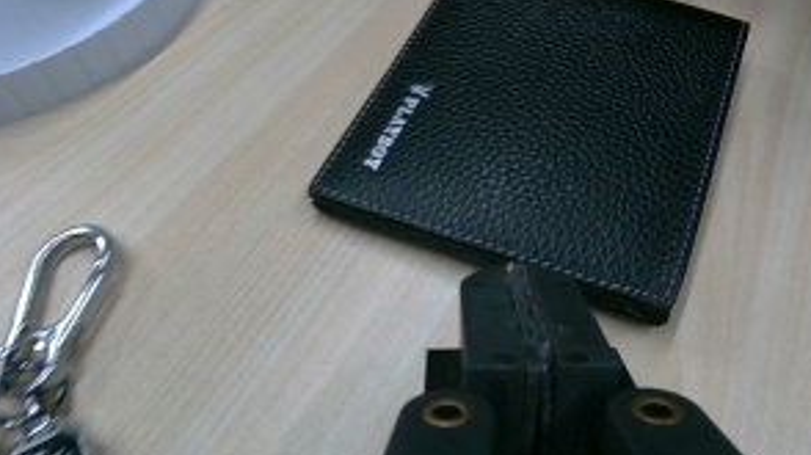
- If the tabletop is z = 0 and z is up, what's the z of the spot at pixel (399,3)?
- roughly 0.0 cm
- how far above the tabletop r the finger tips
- roughly 3.7 cm
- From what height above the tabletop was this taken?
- roughly 13.6 cm
